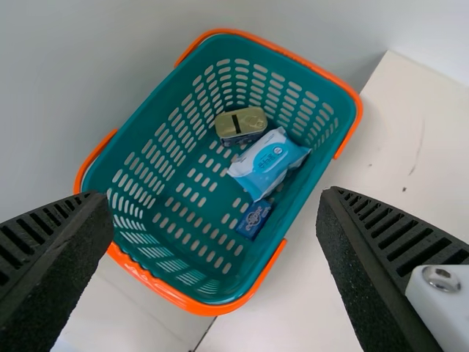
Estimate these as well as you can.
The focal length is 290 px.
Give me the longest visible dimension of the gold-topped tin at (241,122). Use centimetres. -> I make the gold-topped tin at (241,122) about 10.2 centimetres.
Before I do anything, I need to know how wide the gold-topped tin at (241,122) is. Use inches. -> Somewhere near 2.6 inches.
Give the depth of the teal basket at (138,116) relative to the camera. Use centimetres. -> Somewhere near 40.1 centimetres.
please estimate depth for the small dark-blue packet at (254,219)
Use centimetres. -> 51.9 centimetres.
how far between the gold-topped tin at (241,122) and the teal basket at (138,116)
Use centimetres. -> Just about 22.1 centimetres.
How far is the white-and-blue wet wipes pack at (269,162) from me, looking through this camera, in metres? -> About 0.530 metres.
